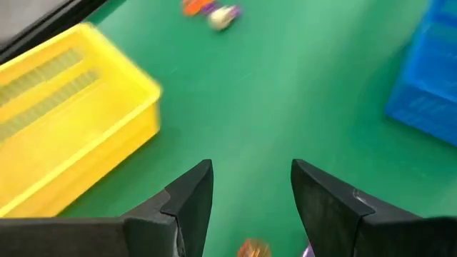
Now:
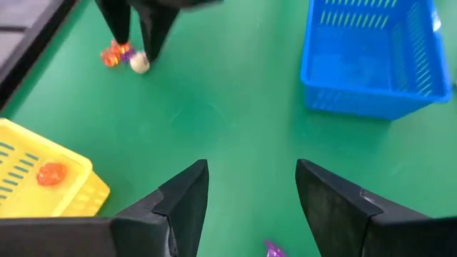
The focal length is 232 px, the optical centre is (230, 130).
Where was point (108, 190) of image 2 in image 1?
[157, 130]
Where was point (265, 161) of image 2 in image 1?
[324, 154]
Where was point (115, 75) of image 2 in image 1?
[190, 25]
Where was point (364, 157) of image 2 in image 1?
[437, 186]
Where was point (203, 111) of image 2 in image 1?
[270, 84]
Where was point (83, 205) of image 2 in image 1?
[134, 132]
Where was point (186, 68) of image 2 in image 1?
[262, 38]
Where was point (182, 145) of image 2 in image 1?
[241, 110]
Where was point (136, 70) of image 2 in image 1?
[212, 25]
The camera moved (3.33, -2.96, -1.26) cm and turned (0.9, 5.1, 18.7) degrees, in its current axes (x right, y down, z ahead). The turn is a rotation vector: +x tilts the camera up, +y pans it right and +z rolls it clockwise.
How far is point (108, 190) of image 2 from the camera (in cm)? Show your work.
Same point in image 1: (157, 130)
Lens distortion: small
With the camera's turn undone = (157, 130) rotated by (-0.9, -5.1, -18.7) degrees = (139, 161)
Parallax in x = 139 - 108 = 31 px
Pixels from centre = 139 - 230 = -91 px
Depth = (focal length * move right - pixels from centre * move ahead) / parallax = (232 * 3.33 - (-91) * (-1.26)) / 31 = (772.56 - 114.66) / 31 = 657.9 / 31 = 21.2 cm
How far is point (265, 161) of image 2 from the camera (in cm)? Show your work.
Same point in image 1: (324, 154)
Lens distortion: small
With the camera's turn undone = (324, 154) rotated by (-0.9, -5.1, -18.7) degrees = (304, 130)
Parallax in x = 304 - 265 = 39 px
Pixels from centre = 304 - 230 = 74 px
Depth = (focal length * move right - pixels from centre * move ahead) / parallax = (232 * 3.33 - 74 * (-1.26)) / 39 = (772.56 - (-93.24)) / 39 = 865.8 / 39 = 22.2 cm
